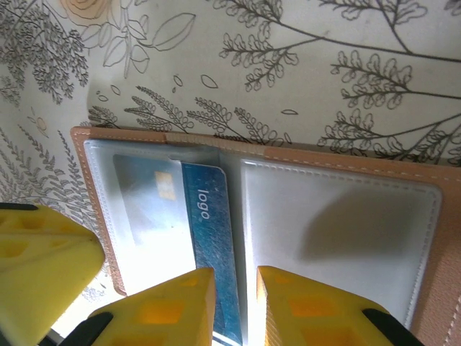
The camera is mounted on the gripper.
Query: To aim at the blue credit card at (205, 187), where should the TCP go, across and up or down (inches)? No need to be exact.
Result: left by 0 inches, up by 1 inch
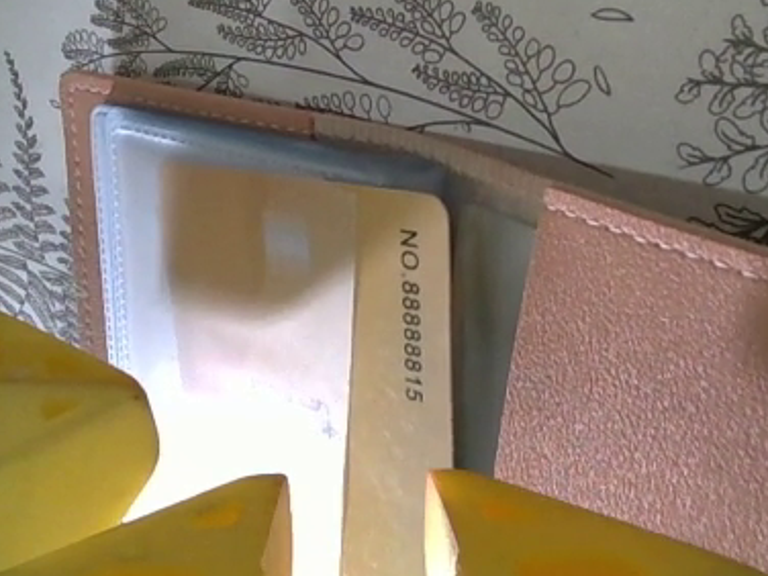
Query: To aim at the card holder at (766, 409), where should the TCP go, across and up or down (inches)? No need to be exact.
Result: right by 2 inches, up by 1 inch
